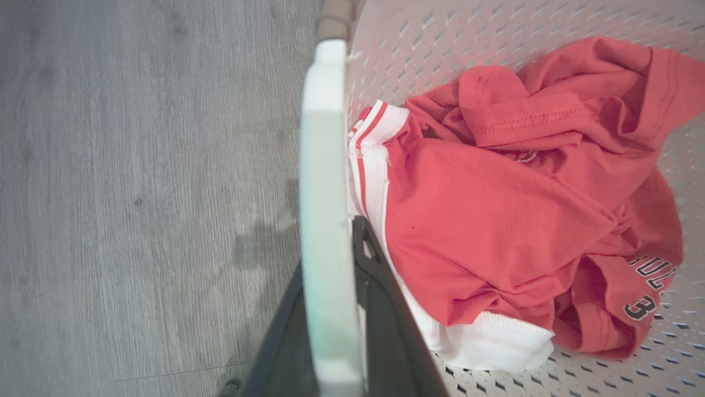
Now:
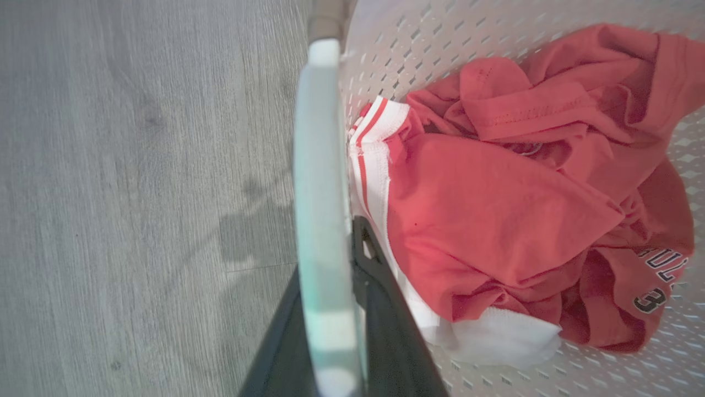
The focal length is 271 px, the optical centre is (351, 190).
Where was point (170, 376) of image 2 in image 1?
[180, 210]
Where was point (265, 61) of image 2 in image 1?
out of view
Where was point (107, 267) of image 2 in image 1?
[138, 129]
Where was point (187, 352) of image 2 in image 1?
[194, 191]
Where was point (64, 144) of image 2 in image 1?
[112, 45]
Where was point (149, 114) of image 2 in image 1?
[176, 26]
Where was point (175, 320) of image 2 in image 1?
[187, 167]
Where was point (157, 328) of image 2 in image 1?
[172, 174]
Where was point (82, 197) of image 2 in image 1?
[123, 80]
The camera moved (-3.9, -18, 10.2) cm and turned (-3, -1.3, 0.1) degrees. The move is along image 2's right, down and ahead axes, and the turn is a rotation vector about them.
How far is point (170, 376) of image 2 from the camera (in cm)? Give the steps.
In image 1: (180, 210)
Lens distortion: too large to triangulate
Depth by eye ≈ 26.2 cm
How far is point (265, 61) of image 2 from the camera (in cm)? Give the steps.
In image 1: out of view, so can't triangulate
Depth by eye ≈ 27.8 cm
